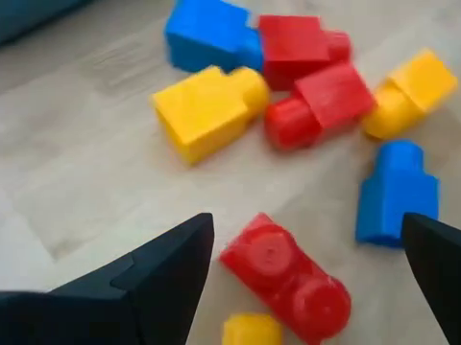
how far left right up down to get on the yellow brick @ <206, 106>
Answer:
Left: 44 millimeters, up: 35 millimeters
displacement to the two-stud red block @ <306, 296>, fingertip origin, gripper axes
Answer:
Right: 3 millimeters, down: 41 millimeters, forward: 13 millimeters
How far above or below the gripper's pointing line does the red studded plastic brick @ <303, 47> sit in the in-hand camera?
Answer:
Up: 64 millimeters
Looking down the gripper's axis, how far ahead of the tips is the red studded plastic brick @ <303, 47>?
Answer:
89 millimeters
What is the depth value of the yellow brick @ <206, 106>?
Answer:
151 millimeters
